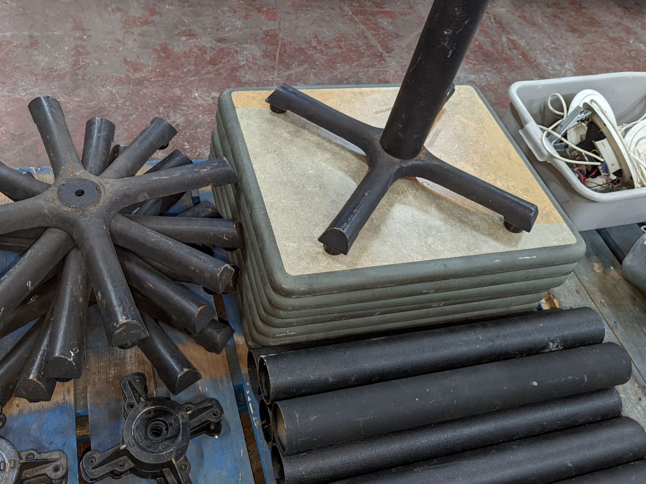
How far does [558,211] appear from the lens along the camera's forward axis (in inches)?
62.8

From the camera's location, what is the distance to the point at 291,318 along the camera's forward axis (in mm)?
1319

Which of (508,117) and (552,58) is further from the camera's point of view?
(552,58)

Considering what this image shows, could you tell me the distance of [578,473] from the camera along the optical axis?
54.3 inches

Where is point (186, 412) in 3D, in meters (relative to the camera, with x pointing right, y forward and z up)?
(-0.29, 1.28, -0.37)

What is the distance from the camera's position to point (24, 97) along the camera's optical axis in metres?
2.27

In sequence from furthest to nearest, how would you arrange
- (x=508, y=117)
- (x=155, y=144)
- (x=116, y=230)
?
(x=508, y=117) > (x=155, y=144) > (x=116, y=230)

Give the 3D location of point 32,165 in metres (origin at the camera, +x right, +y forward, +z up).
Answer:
(-1.04, 2.08, 0.27)

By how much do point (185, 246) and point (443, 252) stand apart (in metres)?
0.59

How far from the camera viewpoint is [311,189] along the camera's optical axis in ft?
4.78

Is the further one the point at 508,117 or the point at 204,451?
the point at 508,117

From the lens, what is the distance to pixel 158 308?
1388mm

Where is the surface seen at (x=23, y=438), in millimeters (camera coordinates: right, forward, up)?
(-622, 1210, -409)

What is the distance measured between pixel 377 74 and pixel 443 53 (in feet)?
5.17

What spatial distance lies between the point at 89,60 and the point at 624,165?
206 cm

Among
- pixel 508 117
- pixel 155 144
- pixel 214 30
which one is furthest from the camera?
pixel 214 30

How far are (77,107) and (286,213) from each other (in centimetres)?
134

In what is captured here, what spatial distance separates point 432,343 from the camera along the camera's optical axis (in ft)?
4.61

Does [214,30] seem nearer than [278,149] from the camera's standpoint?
No

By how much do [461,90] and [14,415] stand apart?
1.51 meters

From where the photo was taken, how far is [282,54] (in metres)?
2.74

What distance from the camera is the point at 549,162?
188 cm

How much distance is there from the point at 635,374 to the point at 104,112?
2.01 m
